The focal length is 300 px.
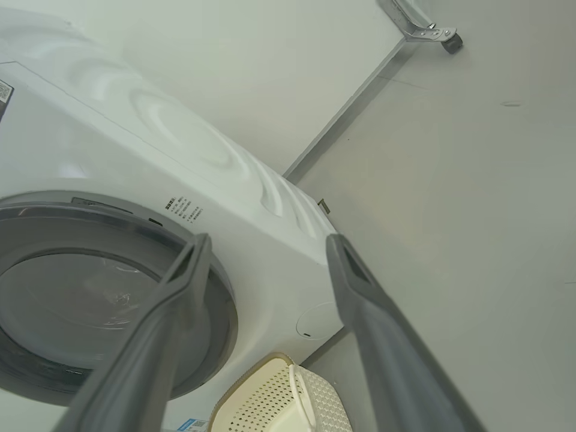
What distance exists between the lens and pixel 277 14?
2.426ft

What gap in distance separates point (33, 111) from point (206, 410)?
64.3 centimetres

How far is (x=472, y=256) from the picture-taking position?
501 millimetres

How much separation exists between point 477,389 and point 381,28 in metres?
0.825

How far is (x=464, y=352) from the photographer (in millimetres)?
429

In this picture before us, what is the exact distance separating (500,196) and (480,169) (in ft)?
0.269

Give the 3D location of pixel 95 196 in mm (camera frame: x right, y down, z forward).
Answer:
(-233, -23, 336)

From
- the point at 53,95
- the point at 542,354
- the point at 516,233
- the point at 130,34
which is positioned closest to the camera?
the point at 53,95

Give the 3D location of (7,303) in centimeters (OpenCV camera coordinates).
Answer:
(-43.3, 13.6, 40.3)

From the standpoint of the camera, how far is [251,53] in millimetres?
777

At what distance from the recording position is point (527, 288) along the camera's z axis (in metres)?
0.419

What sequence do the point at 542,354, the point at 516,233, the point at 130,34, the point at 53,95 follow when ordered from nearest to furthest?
1. the point at 53,95
2. the point at 542,354
3. the point at 516,233
4. the point at 130,34

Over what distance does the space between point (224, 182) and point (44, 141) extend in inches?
8.85

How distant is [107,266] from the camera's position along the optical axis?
391 millimetres

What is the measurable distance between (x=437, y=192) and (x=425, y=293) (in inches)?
8.61

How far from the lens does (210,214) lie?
38.1 centimetres

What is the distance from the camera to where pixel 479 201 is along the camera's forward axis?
21.67 inches

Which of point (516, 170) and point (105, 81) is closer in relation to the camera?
point (105, 81)

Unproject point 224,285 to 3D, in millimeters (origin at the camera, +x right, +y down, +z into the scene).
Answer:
(-88, 96, 401)

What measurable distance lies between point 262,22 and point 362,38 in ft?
0.891

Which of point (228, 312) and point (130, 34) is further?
point (130, 34)

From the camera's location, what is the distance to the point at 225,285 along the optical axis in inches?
15.91

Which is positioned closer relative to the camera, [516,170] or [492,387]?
[492,387]
